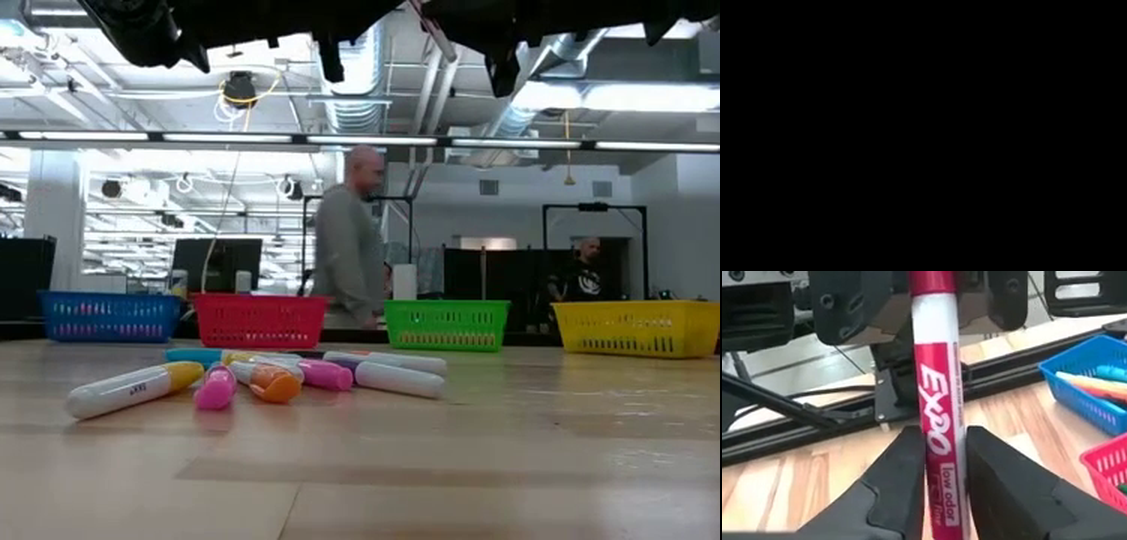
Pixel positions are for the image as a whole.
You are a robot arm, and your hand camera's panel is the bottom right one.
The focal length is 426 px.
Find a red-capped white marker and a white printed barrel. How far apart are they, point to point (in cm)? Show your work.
Red-capped white marker: pixel (927, 326), depth ~ 10.1 cm
White printed barrel: pixel (940, 443), depth ~ 10.1 cm
Offset across the image ~ 2.8 cm
Depth offset = 10.1 - 10.1 = 0.0 cm
Distance = sqrt(offset across the image**2 + depth offset**2) = sqrt(2.8**2 + 0.0**2) = 2.8 cm
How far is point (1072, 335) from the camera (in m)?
0.725
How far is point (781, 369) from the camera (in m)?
3.004
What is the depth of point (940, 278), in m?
0.100
